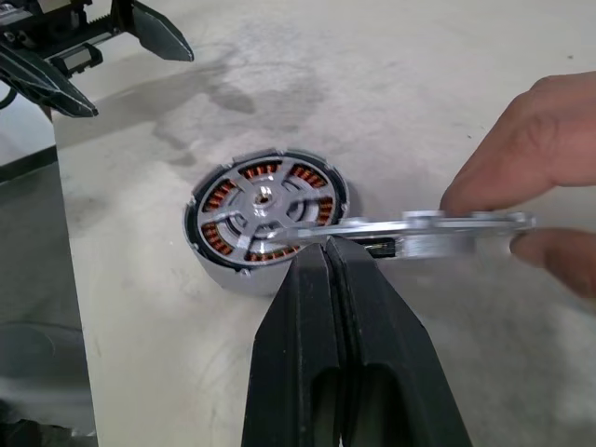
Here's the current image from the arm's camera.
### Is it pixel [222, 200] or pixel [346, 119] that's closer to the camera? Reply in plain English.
Measured from the camera, the closer of pixel [222, 200] and pixel [346, 119] is pixel [222, 200].

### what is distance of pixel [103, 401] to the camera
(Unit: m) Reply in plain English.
The distance from the camera to pixel [103, 401] comes out to 0.189 m.

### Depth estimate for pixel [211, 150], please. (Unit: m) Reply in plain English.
Seen from the camera, pixel [211, 150] lies at a depth of 0.300 m.

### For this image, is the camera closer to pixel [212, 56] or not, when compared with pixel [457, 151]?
No.

